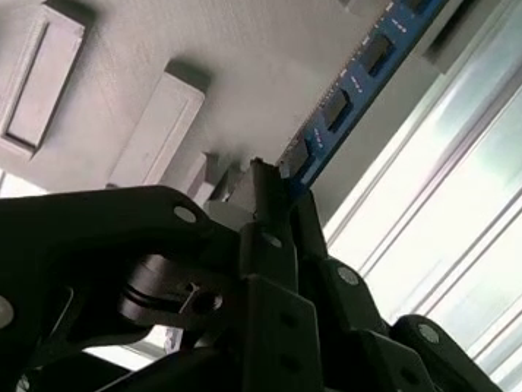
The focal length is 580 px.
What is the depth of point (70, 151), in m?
0.236
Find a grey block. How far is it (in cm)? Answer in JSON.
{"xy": [56, 35], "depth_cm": 20.2}
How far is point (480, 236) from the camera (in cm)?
25.9
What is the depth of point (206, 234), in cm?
11.9
